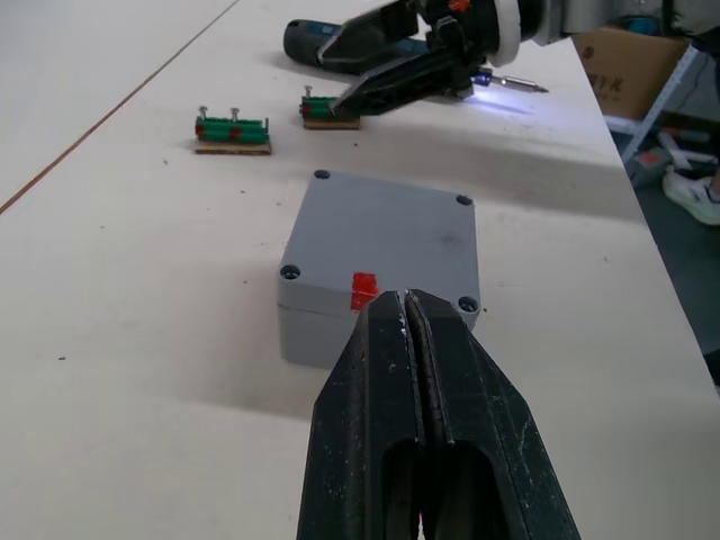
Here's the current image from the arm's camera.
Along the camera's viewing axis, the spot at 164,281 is 21.9 centimeters out.
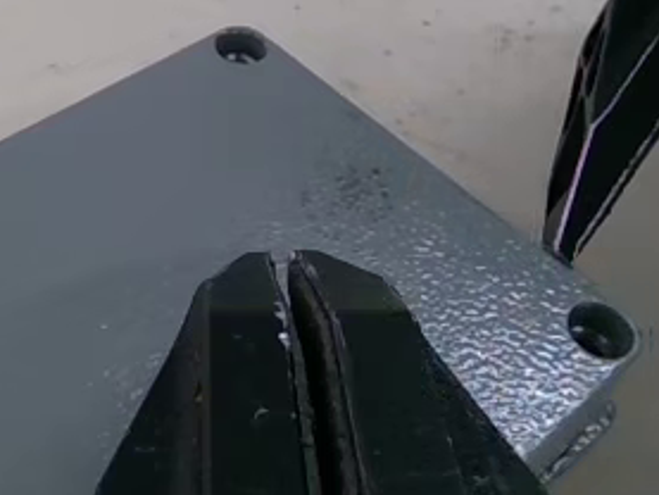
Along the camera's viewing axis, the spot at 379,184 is 12.6 centimeters out.
